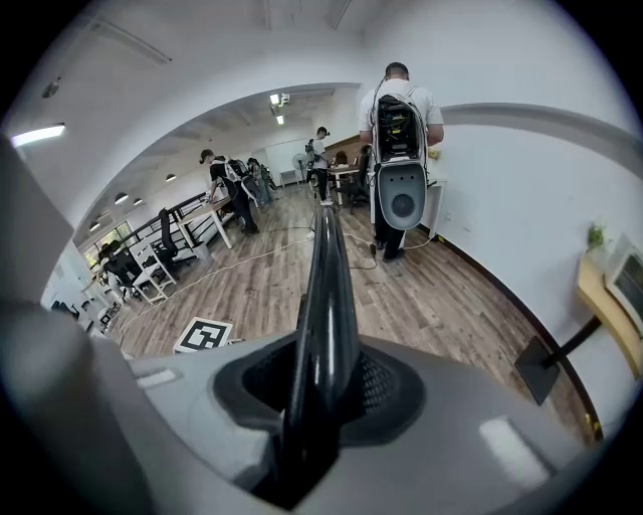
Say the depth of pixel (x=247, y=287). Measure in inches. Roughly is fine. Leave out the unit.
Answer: 63
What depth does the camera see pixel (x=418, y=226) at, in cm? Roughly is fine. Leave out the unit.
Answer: 201
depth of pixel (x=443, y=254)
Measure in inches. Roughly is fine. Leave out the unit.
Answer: 58
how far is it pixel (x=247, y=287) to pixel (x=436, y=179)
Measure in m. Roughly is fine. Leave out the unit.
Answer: 2.41
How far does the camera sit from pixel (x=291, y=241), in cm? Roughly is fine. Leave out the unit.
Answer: 228
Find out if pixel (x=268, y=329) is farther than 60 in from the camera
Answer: no
